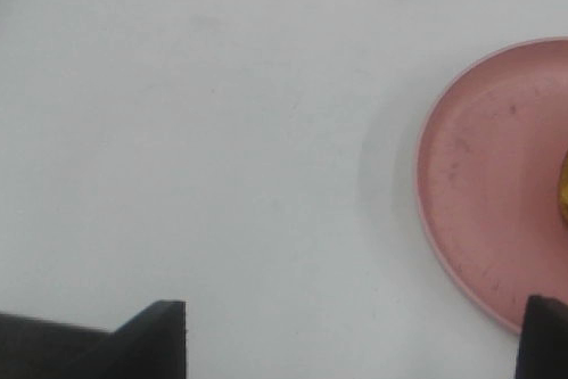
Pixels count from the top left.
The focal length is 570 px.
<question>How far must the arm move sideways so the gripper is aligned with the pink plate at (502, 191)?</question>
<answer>right 98 mm</answer>
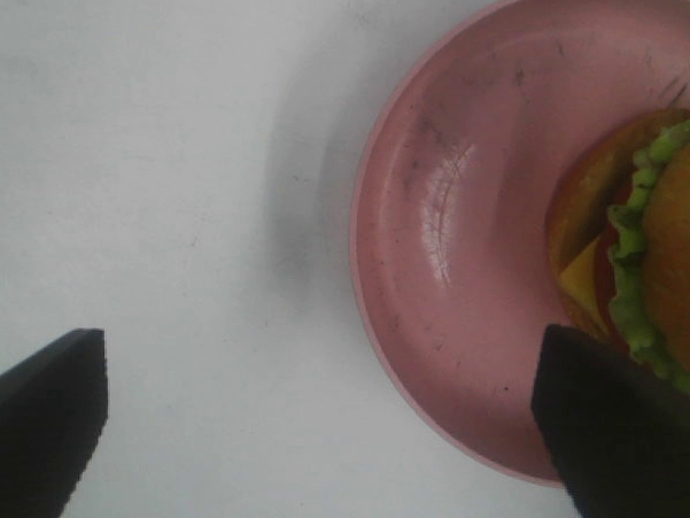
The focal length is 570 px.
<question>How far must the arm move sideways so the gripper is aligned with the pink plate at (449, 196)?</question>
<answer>right 60 mm</answer>
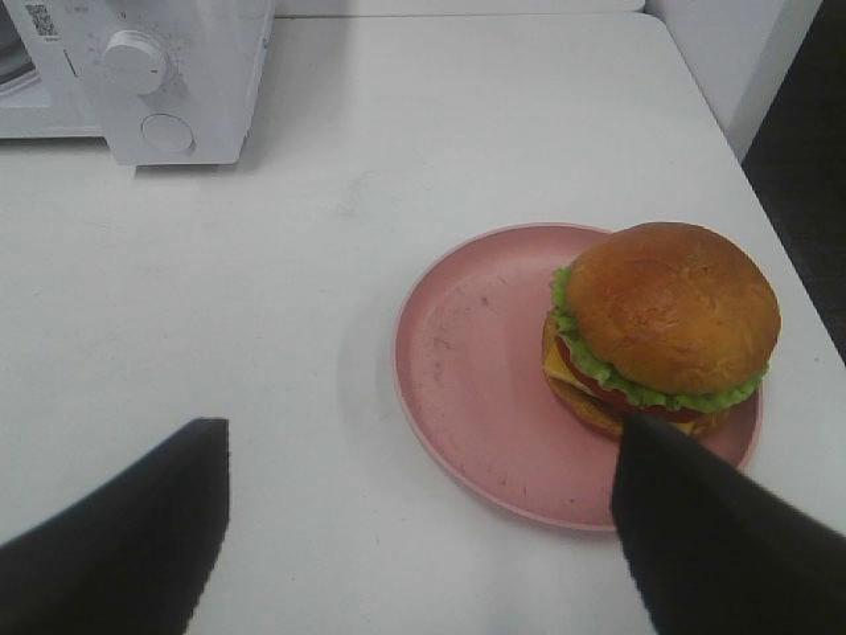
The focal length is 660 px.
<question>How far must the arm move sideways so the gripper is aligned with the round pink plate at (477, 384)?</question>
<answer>right 38 mm</answer>
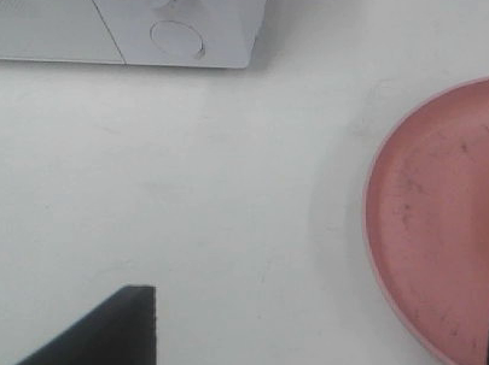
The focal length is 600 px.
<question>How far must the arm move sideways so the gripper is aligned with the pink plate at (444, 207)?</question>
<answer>right 83 mm</answer>
